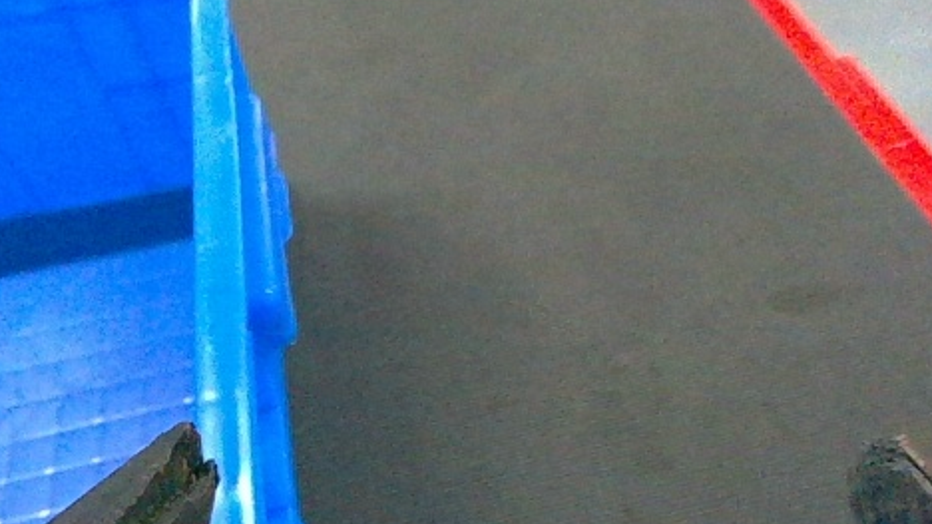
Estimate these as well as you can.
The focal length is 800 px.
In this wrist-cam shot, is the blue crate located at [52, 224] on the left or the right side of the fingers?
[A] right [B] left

B

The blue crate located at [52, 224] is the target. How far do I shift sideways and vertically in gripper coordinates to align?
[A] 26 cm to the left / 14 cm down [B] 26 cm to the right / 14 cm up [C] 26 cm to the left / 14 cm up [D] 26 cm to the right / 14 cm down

A

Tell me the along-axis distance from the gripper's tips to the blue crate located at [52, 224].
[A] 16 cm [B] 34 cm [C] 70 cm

B

